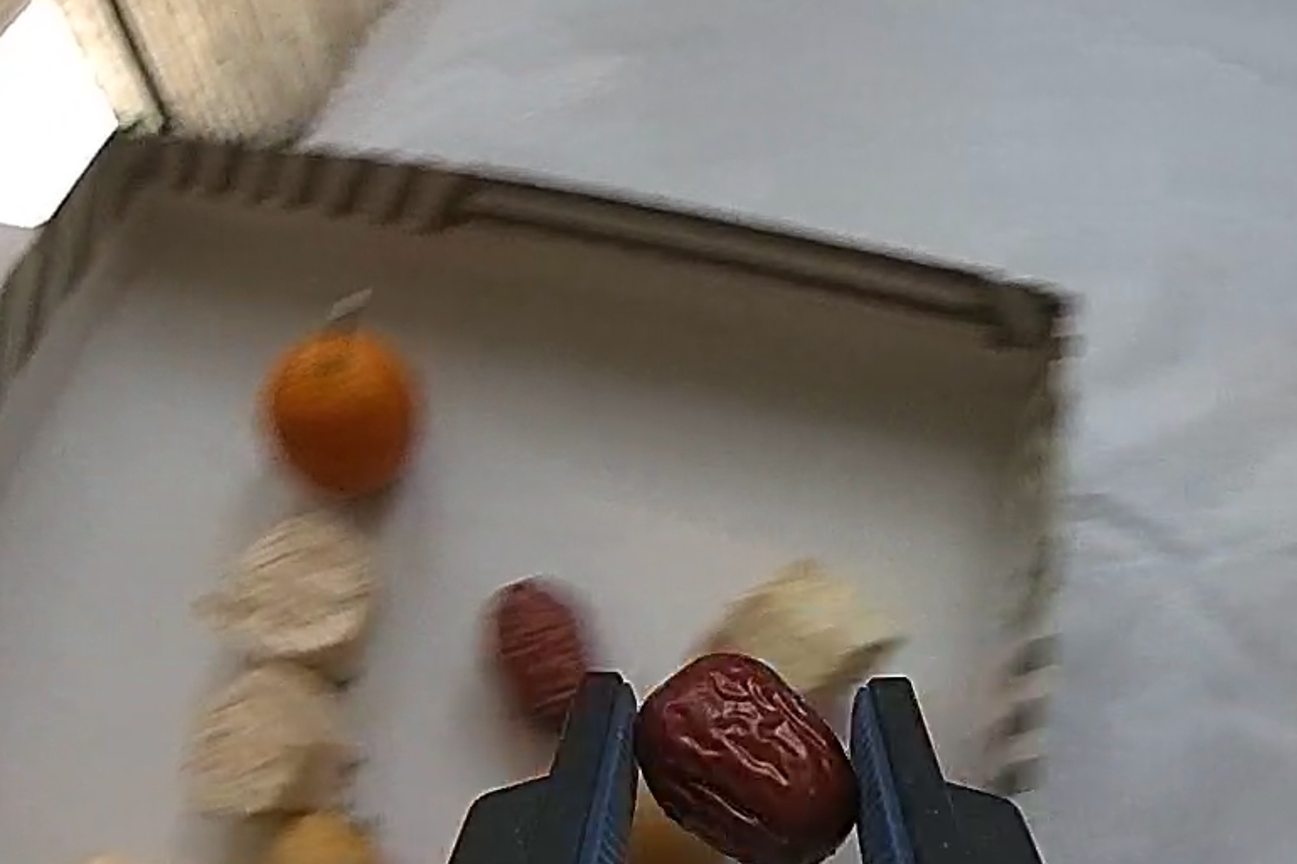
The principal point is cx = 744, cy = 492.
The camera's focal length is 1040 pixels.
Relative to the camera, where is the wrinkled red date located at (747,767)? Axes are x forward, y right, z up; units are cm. [11.1, 0.1, -3.3]
